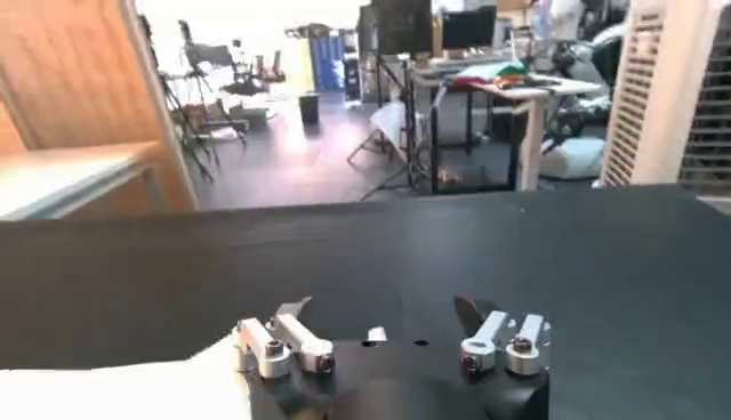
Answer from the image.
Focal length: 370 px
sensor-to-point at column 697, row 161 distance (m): 0.978
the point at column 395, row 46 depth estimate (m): 2.122
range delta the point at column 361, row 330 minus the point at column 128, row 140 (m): -1.032
